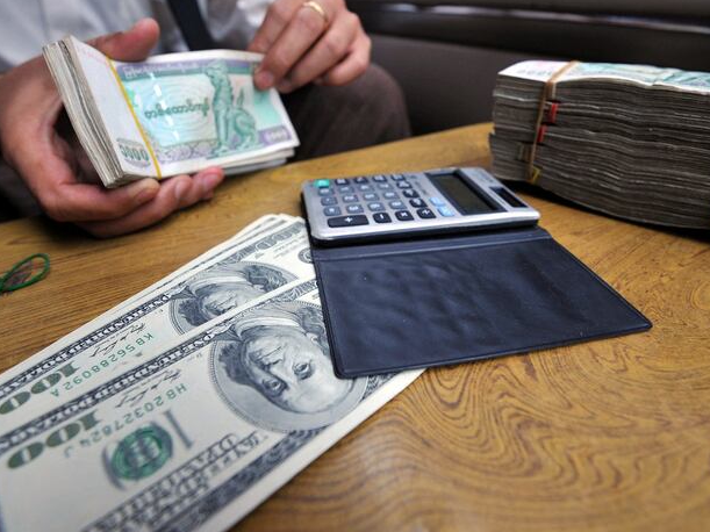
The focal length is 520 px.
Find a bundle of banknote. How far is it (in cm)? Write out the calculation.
Location: (169, 112)
Opposite edges: (59, 93), (296, 135)
Apparent size = sqrt((296 - 59)^2 + (135 - 93)^2) = 241 px
Real size ≈ 12.9 cm
Depth = focal length * real size / apparent size = 520 * 12.9 / 241 = 27.8 cm
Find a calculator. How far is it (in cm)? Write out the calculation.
Location: (410, 205)
Opposite edges: (306, 209), (538, 211)
Apparent size = sqrt((538 - 306)^2 + (211 - 209)^2) = 232 px
Real size ≈ 10.9 cm
Depth = focal length * real size / apparent size = 520 * 10.9 / 232 = 24.4 cm
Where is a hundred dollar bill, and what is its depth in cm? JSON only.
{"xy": [134, 329], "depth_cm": 18.6}
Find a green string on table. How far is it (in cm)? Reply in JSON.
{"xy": [0, 286], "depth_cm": 21.2}
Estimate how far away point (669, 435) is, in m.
0.147
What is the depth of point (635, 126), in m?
0.243
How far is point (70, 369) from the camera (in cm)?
17.1
